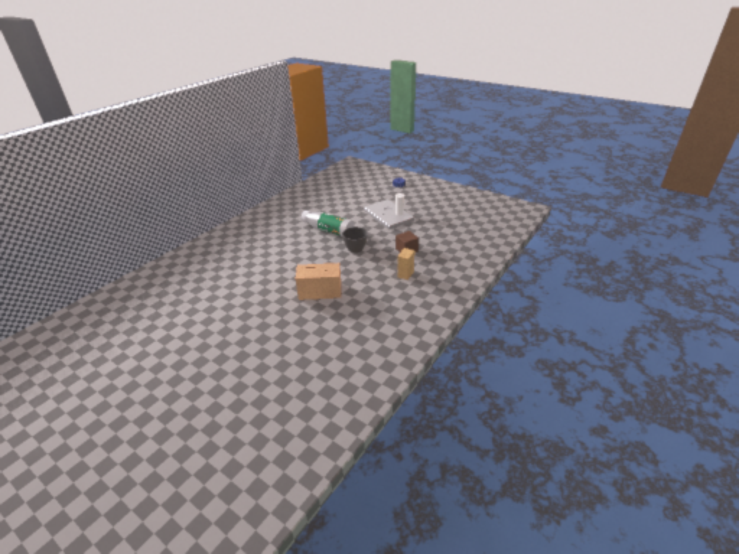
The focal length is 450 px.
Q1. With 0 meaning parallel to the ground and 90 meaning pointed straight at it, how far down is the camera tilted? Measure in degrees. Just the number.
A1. 37

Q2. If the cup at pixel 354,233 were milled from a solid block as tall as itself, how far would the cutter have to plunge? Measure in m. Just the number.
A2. 0.041

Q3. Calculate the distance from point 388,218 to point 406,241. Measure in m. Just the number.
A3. 0.162

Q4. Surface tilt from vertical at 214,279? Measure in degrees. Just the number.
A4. 90

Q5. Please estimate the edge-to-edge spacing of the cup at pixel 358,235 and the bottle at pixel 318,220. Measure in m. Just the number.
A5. 0.016

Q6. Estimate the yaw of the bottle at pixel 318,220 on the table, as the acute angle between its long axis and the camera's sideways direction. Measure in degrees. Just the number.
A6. 31

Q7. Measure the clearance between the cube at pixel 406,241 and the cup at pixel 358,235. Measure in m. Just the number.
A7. 0.065

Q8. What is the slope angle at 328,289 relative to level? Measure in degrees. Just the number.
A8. 90

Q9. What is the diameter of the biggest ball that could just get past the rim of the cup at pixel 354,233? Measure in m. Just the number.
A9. 0.056

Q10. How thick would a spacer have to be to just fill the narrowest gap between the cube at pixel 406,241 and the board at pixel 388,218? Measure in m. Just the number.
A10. 0.083

